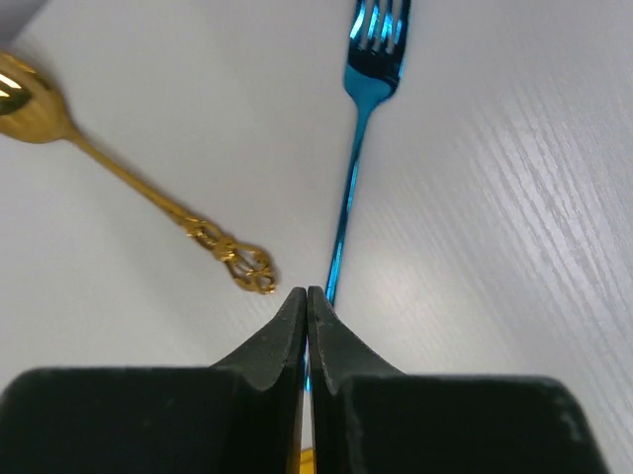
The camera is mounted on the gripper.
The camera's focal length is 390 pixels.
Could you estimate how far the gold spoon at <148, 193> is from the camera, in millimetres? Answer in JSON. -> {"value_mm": 209}
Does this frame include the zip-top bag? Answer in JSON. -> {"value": false}
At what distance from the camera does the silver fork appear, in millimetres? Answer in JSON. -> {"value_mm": null}
